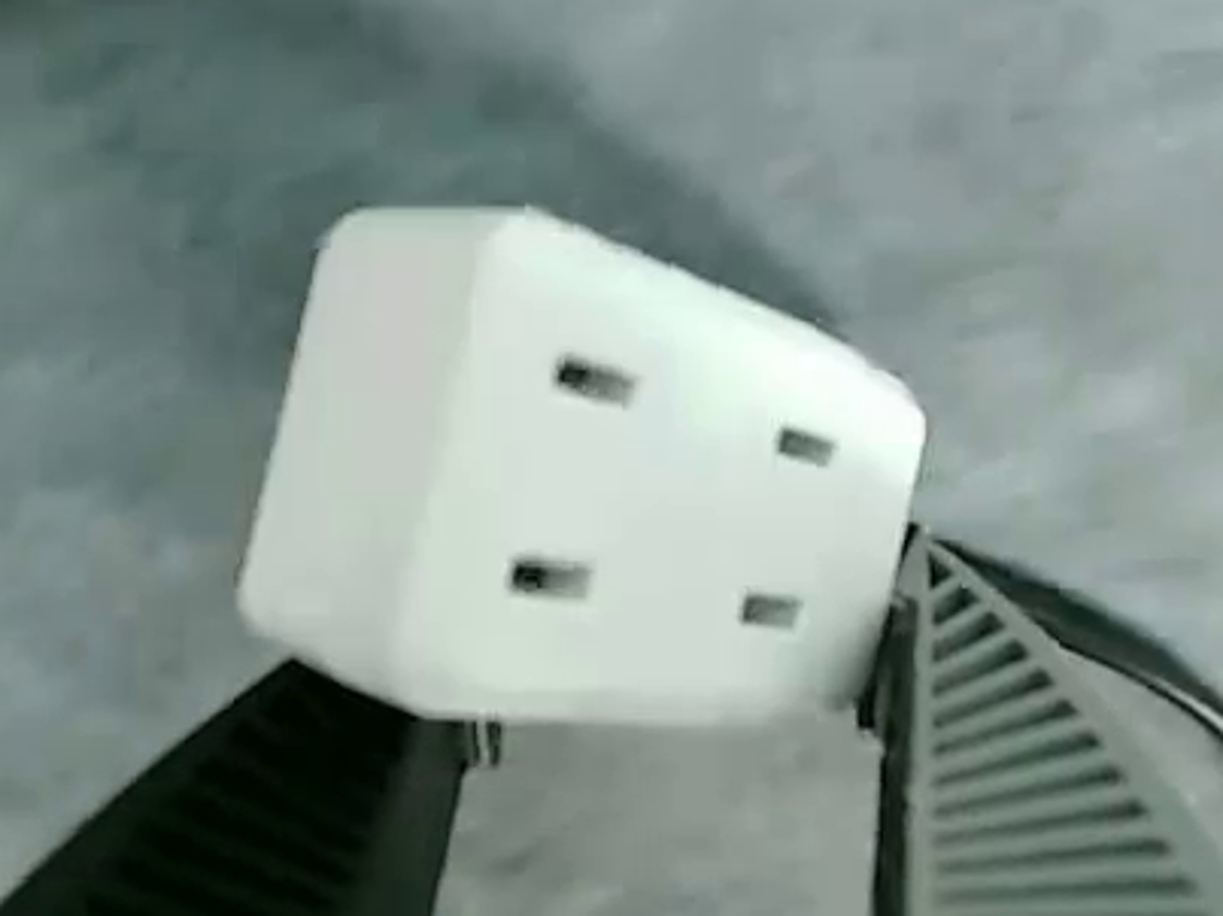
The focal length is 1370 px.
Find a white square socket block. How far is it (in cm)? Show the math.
Pixel: (672, 486)
Opposite edges: (534, 716), (645, 256)
Size in pixels = √((645 - 534)² + (716 - 256)²) = 473 px
Actual size ≈ 3.4 cm
Depth = focal length · actual size / size in pixels = 1370 · 3.4 / 473 = 9.8 cm
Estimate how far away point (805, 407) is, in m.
0.109
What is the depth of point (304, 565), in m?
0.096
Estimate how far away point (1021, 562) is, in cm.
12.8
